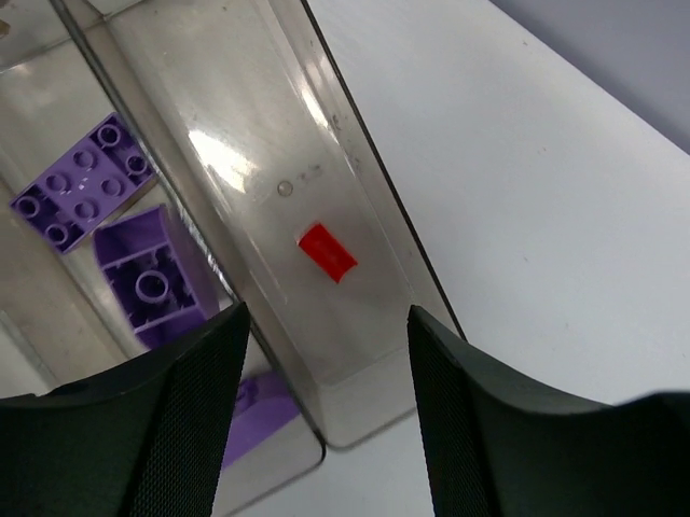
Determine which of the single small red brick at (326, 251) and the flat purple brick at (82, 181) is closer to the gripper's fingertips and name it.
Answer:
the single small red brick
Are the robot's fingers to the left of the chunkier purple brick at (152, 275)? Return a boolean.
Answer:
false
With the chunkier purple brick at (152, 275) as the fixed target, is the flat purple brick at (82, 181) moved down or up in the image?
Answer:
down
